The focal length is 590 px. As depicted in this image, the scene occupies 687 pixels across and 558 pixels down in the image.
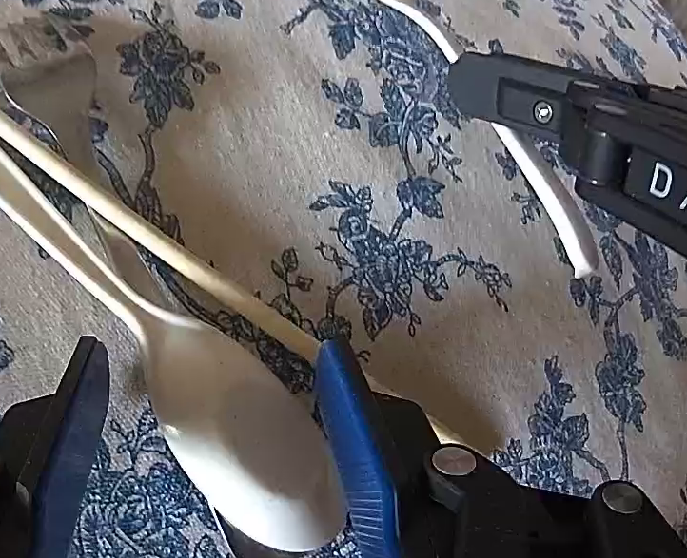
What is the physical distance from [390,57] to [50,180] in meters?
0.124

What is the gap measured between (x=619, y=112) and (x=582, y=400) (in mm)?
98

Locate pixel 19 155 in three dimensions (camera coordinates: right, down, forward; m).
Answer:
(-0.082, -0.031, 0.130)

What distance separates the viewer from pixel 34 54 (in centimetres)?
13.7

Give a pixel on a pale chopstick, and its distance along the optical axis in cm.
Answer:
[74,183], 12.9 cm

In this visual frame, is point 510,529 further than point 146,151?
No

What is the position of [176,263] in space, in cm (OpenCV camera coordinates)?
(-3.9, -0.3, 13.3)

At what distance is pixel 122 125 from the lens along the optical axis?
15.1 cm

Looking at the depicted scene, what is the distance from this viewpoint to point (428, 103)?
194mm

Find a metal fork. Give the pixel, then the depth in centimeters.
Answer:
[46,72], 13.4 centimeters

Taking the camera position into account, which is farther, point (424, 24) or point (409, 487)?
point (424, 24)

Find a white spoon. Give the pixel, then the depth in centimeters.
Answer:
(255, 462), 11.5 centimeters

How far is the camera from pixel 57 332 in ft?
0.409

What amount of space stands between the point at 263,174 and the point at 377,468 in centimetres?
9.9

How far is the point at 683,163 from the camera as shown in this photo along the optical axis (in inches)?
3.46

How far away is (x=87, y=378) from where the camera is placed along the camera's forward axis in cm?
9.9

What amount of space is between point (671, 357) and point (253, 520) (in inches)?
6.25

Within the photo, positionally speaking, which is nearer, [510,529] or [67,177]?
[510,529]

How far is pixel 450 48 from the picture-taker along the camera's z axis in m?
0.180

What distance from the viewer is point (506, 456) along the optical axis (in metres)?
0.153
